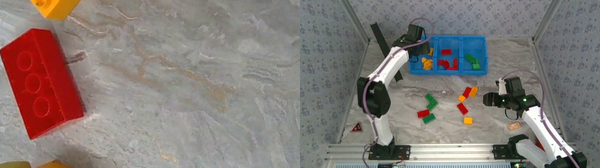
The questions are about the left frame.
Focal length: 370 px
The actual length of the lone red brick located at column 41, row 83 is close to 6.4 cm.
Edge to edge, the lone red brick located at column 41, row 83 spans 3.8 cm.
